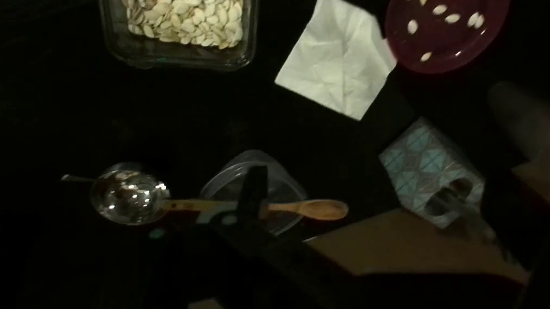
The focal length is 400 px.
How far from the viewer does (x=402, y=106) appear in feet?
2.195

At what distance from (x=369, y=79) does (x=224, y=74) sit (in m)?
0.227

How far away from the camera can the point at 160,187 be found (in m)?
0.653

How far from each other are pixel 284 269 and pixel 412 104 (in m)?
0.635

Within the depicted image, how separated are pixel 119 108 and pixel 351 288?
61.1cm

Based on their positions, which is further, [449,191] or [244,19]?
[449,191]

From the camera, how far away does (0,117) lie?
622 millimetres

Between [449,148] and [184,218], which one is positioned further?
[184,218]

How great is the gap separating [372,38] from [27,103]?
51.8 centimetres

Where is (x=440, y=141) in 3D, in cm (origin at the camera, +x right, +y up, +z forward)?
(26.6, 2.1, 62.7)

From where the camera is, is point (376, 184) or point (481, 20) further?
point (376, 184)

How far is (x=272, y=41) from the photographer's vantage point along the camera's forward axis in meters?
0.582

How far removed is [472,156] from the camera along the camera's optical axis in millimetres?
754

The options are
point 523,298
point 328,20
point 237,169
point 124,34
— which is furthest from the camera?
point 237,169

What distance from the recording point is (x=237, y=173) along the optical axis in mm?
618

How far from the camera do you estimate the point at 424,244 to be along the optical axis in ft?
2.463

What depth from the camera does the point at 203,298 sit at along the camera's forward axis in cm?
11.8

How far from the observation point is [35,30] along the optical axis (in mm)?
548

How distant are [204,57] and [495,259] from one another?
58.1 cm

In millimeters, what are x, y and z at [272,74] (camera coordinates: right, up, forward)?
(-4, 124, 614)

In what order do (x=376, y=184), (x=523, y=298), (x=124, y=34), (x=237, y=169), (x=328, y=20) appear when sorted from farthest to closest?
(x=376, y=184) > (x=237, y=169) > (x=328, y=20) > (x=124, y=34) > (x=523, y=298)

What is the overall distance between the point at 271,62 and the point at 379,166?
298mm

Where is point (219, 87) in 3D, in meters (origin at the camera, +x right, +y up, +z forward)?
(-0.085, 0.104, 0.620)
